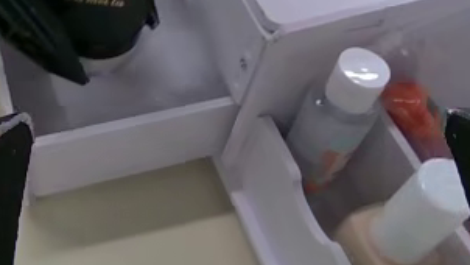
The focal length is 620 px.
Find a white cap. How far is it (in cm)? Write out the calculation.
Position in the image: (360, 77)
Edge pixels: (343, 108), (372, 53)
Apparent size = sqrt((372 - 343)**2 + (108 - 53)**2) = 62 px
True size ~ 2.7 cm
Distance from the camera = focal length * true size / apparent size = 620 * 2.7 / 62 = 27.0 cm
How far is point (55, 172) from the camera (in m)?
0.303
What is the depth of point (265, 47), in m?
0.267
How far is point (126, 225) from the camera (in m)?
0.322
